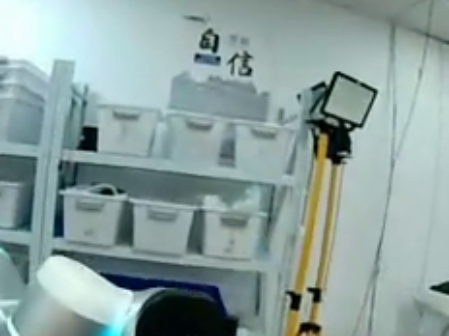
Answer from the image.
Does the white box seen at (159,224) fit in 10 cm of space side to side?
no
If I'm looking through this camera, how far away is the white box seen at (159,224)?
It's roughly 179.3 cm from the lens.
